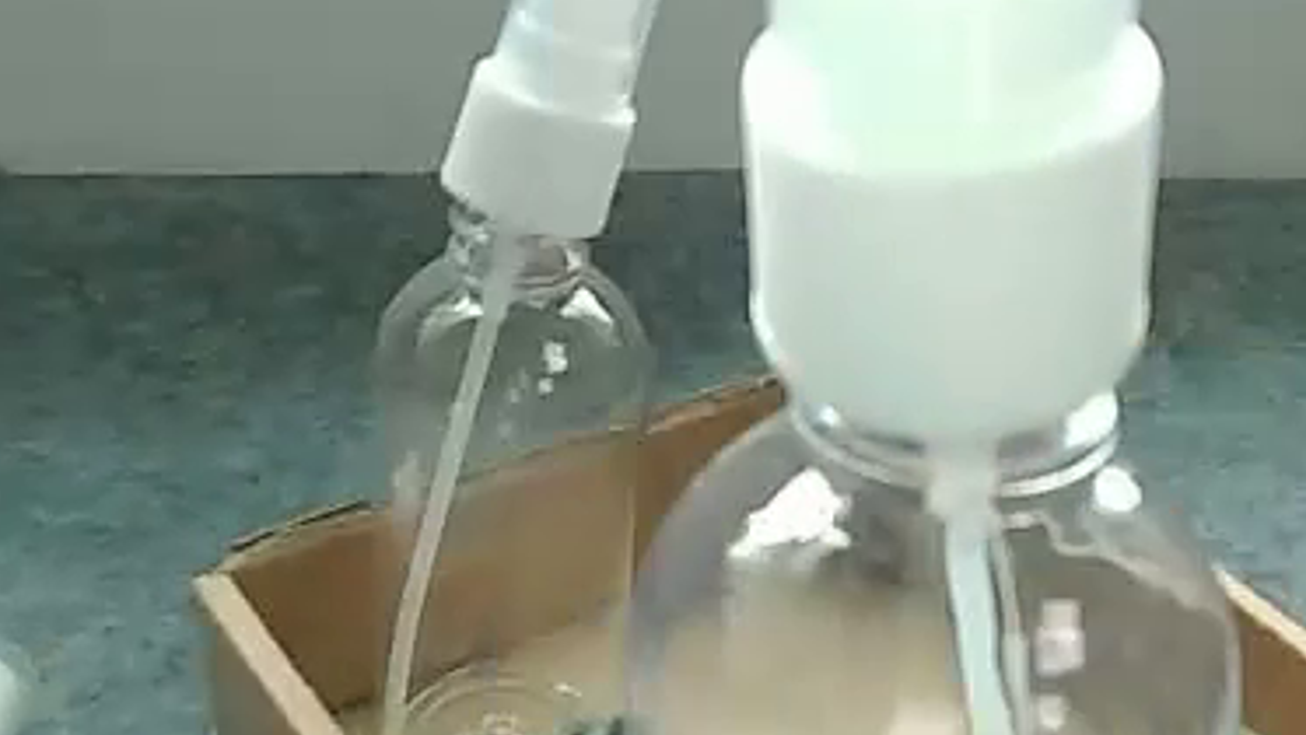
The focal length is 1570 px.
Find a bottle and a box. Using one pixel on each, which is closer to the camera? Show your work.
Bottle: pixel (509, 355), depth ≈ 21.9 cm
Box: pixel (299, 600), depth ≈ 26.6 cm
Comparison: 21.9 < 26.6
Closer to the camera: bottle
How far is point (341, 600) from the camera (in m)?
0.27
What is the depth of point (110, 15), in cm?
40.6
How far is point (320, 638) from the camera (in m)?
0.27
